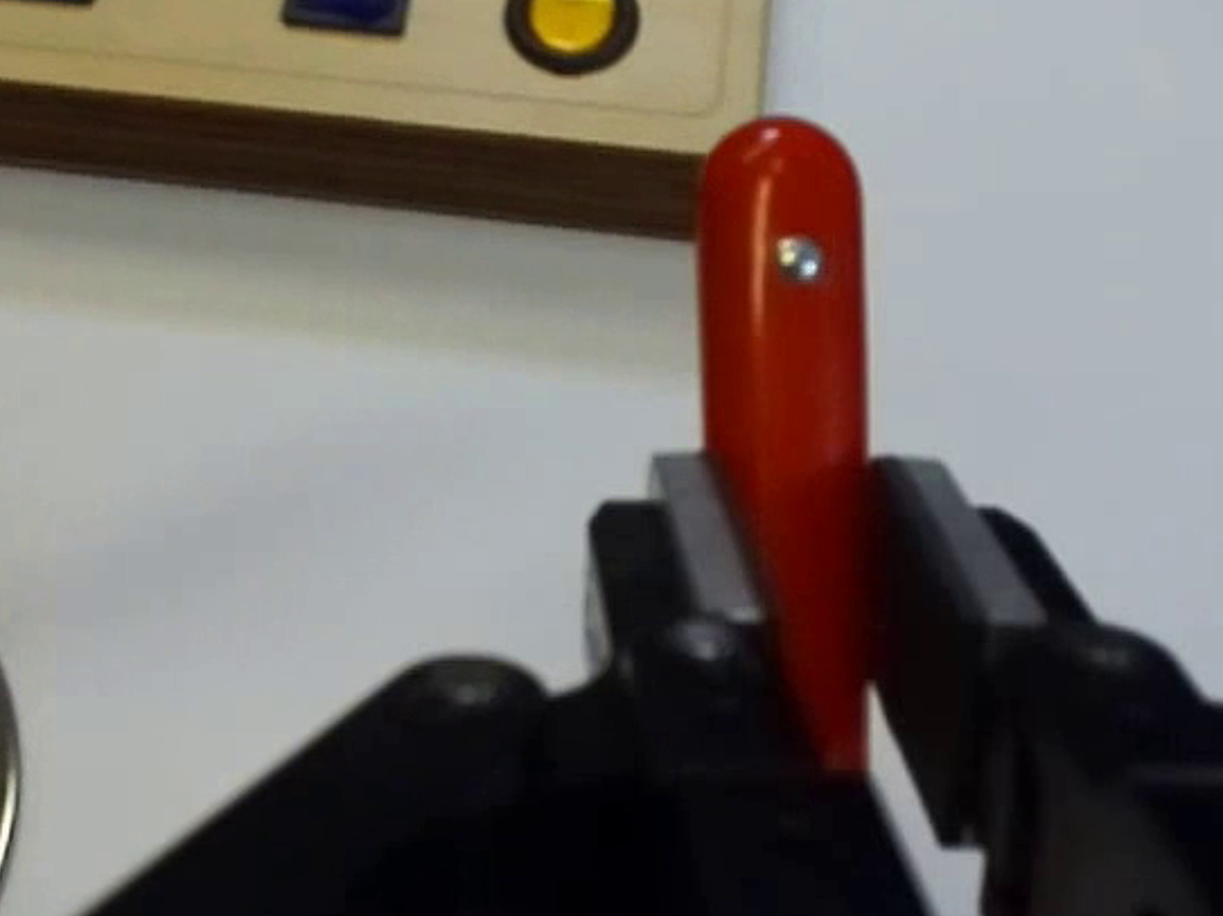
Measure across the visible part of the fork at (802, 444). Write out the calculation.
Actual span ≈ 1.6 cm
Edge pixels: (705, 448), (868, 442)
Span in pixels = √((868 - 705)² + (448 - 442)²) = 163 px
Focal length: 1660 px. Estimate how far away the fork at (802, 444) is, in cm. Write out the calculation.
Distance from the camera = focal length × actual span / span in pixels = 1660 × 1.6 / 163 = 16.3 cm
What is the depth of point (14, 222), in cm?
30.8
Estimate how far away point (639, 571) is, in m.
0.151
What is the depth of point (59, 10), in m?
0.295
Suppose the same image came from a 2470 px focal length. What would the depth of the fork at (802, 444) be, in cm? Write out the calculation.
Distance from the camera = focal length × actual span / span in pixels = 2470 × 1.6 / 163 = 24.2 cm
